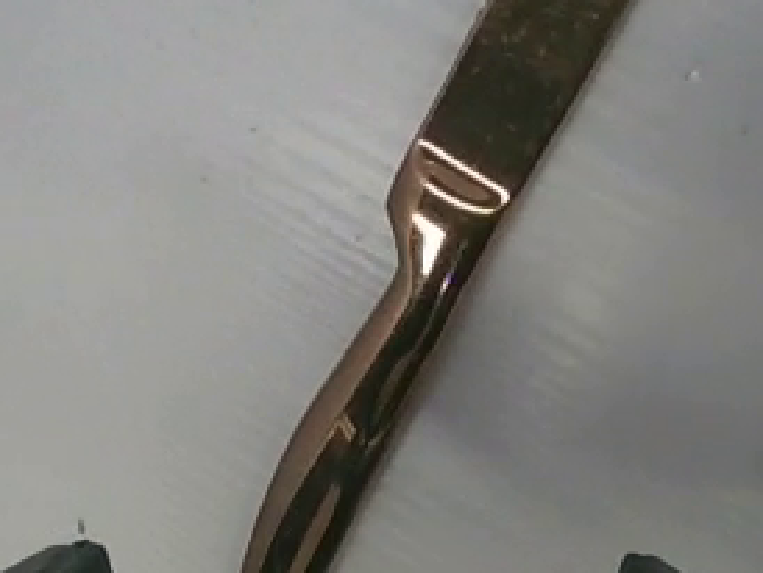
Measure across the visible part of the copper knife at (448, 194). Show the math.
Physical size: about 1.9 cm
Edges: (401, 169), (499, 221)
Size in the image = sqrt((499 - 401)^2 + (221 - 169)^2) = 111 px
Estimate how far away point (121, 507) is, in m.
0.230
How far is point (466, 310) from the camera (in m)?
0.187
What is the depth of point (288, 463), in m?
0.210
